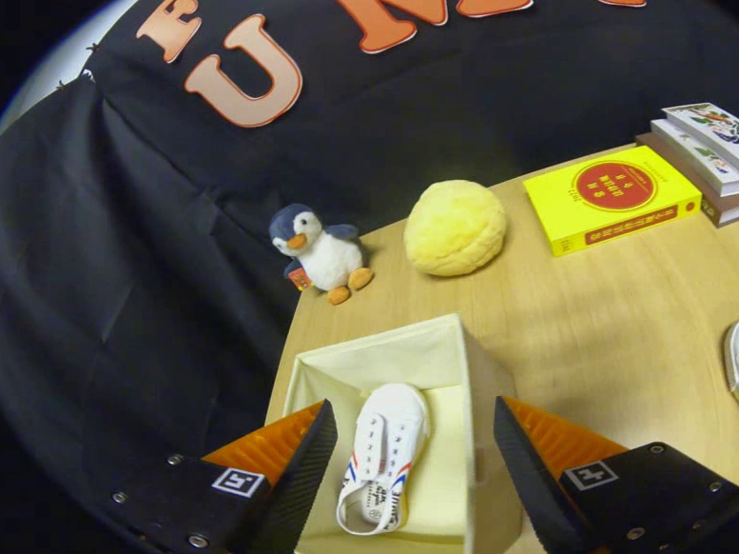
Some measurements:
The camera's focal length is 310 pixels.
- If the arms must not cross, with one working from the image's left and the other from its right, which object goes to the left arm, the yellow plush ball or the plush penguin?
Options: the yellow plush ball | the plush penguin
- the plush penguin
- If you sort the yellow book and the yellow plush ball by x ascending, which is at index 0, the yellow plush ball or the yellow book?
Options: the yellow plush ball | the yellow book
- the yellow plush ball
- If this photo were rotated a quarter turn counterclockwise, would the plush penguin end up above or below the yellow book?
Options: below | above
- below
